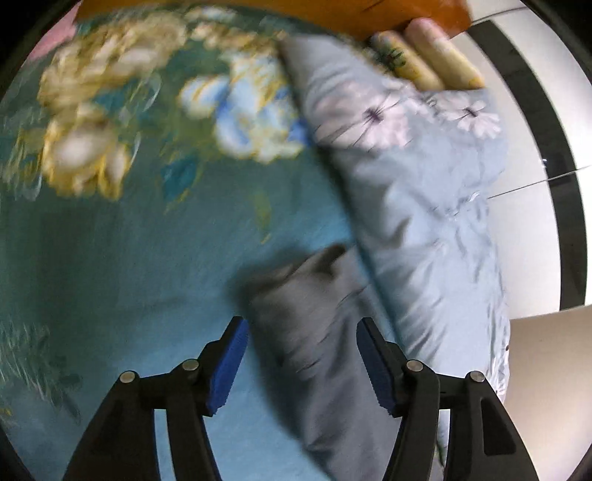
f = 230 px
Check which of point (180, 426) and point (212, 186) is farther from the camera.
Point (212, 186).

camera to point (264, 338) distance pls
A rough figure will do. Don't use digits.
Sixteen centimetres.

dist point (218, 166) to point (262, 232)? A rough figure will do. Don't use digits.
Six centimetres.

